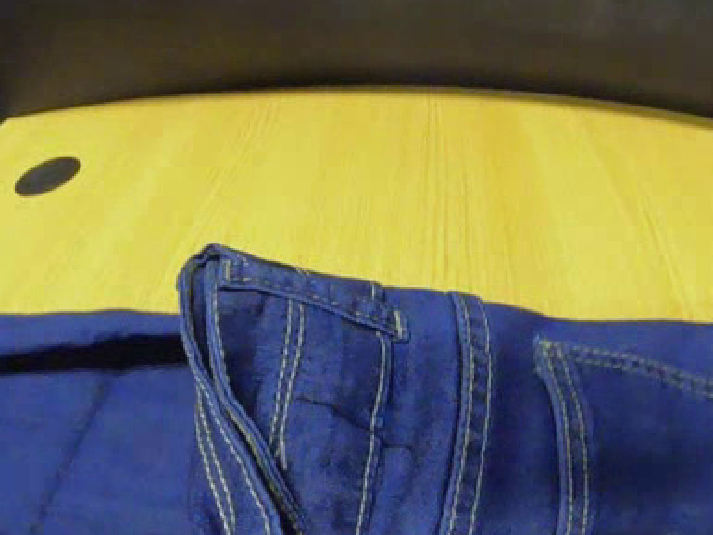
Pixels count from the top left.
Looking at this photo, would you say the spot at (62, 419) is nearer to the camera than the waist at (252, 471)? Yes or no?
no
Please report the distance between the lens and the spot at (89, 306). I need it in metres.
roughly 0.293 metres
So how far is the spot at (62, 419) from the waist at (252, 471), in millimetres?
roughly 116 millimetres
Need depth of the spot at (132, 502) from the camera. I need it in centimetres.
roughly 18.7 centimetres
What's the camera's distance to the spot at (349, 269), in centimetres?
roughly 30.7 centimetres
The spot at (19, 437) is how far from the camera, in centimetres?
roughly 21.2 centimetres
